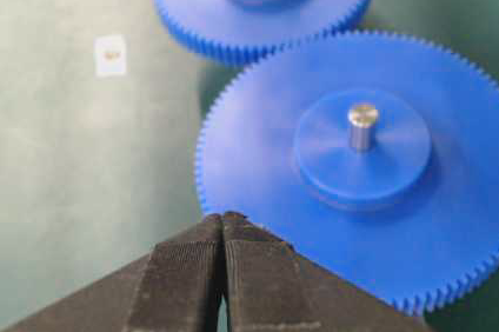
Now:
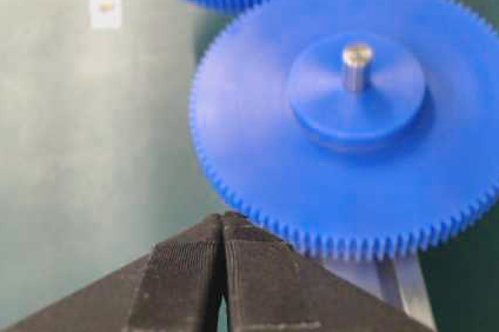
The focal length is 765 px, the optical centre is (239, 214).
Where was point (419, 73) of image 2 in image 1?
[425, 132]
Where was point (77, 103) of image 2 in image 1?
[81, 151]
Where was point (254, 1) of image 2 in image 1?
[259, 55]
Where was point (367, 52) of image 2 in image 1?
[373, 112]
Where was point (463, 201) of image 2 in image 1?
[468, 264]
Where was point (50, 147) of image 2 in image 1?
[54, 197]
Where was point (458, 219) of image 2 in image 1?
[464, 282]
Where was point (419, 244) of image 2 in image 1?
[425, 306]
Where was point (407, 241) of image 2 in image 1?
[414, 304]
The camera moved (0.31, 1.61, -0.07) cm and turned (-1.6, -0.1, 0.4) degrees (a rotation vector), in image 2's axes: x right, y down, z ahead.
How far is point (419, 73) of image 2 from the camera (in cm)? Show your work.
In image 1: (425, 132)
Lens distortion: small
With the camera's turn undone = (425, 132) rotated by (1.6, 0.1, -0.4) degrees = (426, 109)
Disparity in y = 109 − 73 = 36 px
Pixels from centre = 109 − 214 = -105 px
Depth = (focal length × move down − pixels from centre × move ahead) / disparity = (765 × 1.61 − (-105) × (-0.07)) / 36 = (1231.65 − 7.35) / 36 = 1224.3 / 36 = 34.0 cm
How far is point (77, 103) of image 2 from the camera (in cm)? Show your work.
In image 1: (81, 151)
Lens distortion: small
With the camera's turn undone = (81, 151) rotated by (1.6, 0.1, -0.4) degrees = (81, 131)
Disparity in y = 131 − 103 = 28 px
Pixels from centre = 131 − 214 = -83 px
Depth = (focal length × move down − pixels from centre × move ahead) / disparity = (765 × 1.61 − (-83) × (-0.07)) / 28 = (1231.65 − 5.81) / 28 = 1225.84 / 28 = 43.8 cm
